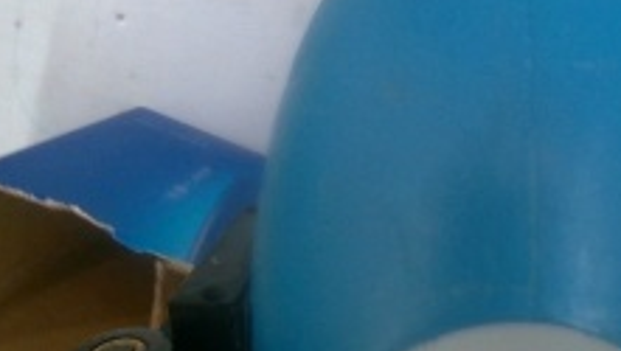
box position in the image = (74, 265)
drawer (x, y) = Not in view.
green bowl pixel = Not in this picture.
